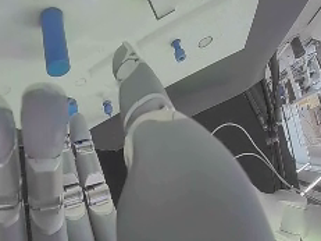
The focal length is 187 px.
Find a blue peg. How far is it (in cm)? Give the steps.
Location: (56, 42)
Opposite edges: (50, 7), (59, 76)
Apparent size = √((59 - 50)² + (76 - 7)²) = 70 px
True size ≈ 4.4 cm
Distance = focal length × true size / apparent size = 187 × 4.4 / 70 = 11.8 cm
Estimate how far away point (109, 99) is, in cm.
30.8
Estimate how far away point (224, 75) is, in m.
0.406
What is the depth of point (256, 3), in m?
0.184
